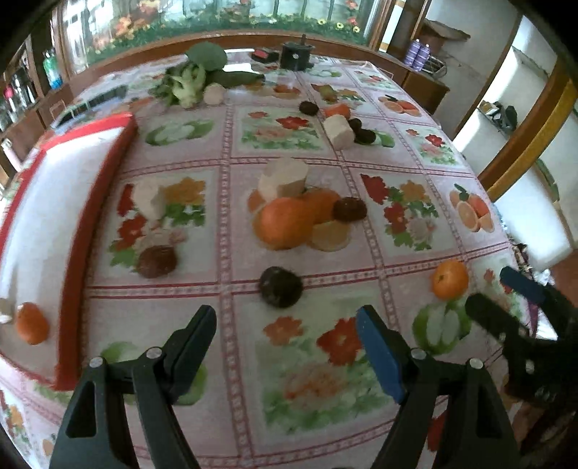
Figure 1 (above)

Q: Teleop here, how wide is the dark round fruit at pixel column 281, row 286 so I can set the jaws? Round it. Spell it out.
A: three centimetres
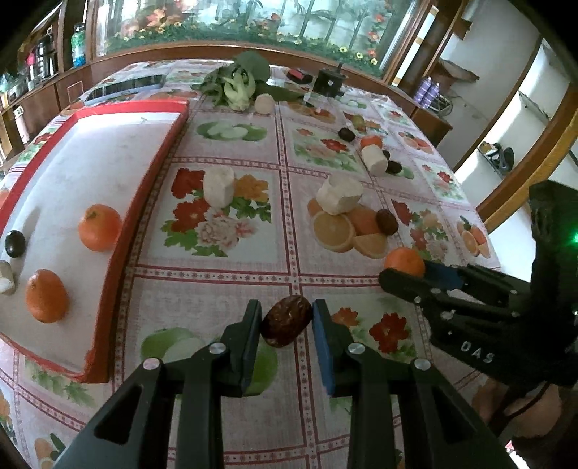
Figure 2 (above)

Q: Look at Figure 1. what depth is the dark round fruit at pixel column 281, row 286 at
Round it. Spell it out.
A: thirteen centimetres
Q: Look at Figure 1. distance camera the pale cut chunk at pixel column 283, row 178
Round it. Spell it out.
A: sixteen centimetres
